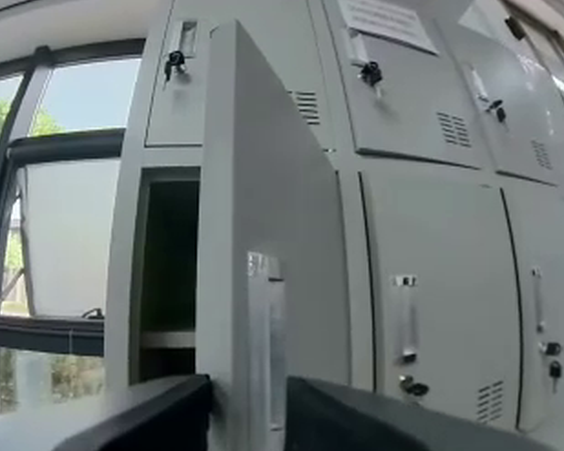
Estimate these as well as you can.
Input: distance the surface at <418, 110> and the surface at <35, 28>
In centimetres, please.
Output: roughly 182.0 centimetres
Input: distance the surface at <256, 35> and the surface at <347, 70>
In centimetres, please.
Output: roughly 16.3 centimetres
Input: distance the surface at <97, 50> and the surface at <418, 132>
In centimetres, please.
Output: roughly 167.5 centimetres
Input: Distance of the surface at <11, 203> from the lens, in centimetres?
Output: roughly 91.8 centimetres
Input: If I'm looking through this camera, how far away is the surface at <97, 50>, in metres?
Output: roughly 1.199 metres
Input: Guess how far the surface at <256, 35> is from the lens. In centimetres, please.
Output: roughly 42.0 centimetres
